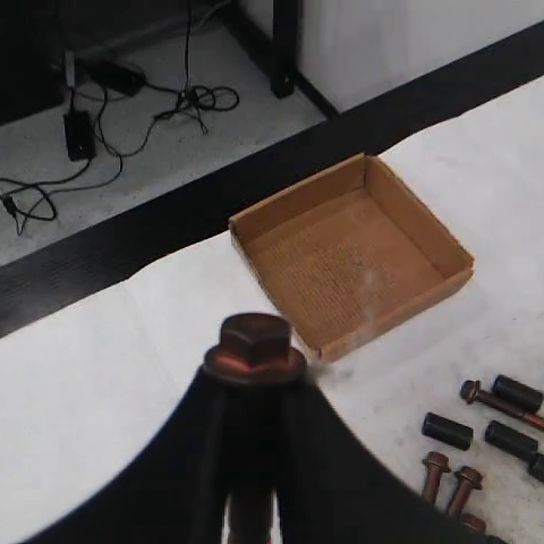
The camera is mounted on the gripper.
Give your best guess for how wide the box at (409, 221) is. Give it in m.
About 0.162 m.
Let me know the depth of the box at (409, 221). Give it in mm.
About 520 mm.
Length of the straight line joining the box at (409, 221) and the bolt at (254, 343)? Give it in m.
About 0.446 m.
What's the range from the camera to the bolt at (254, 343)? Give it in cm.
About 10.3 cm.
